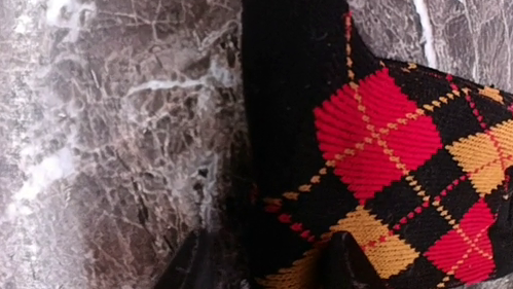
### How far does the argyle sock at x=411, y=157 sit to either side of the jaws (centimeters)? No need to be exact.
Right by 4 centimeters

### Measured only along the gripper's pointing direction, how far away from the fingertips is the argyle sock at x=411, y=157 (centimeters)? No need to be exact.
3 centimeters

